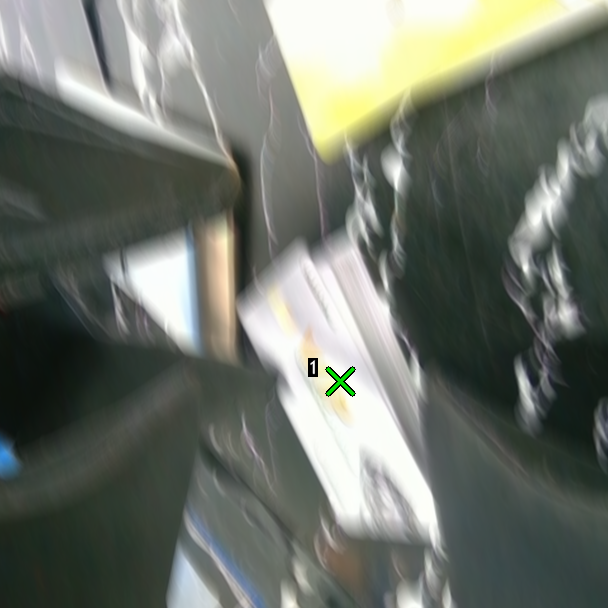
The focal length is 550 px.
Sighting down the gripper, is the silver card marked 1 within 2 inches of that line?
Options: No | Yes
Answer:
Yes
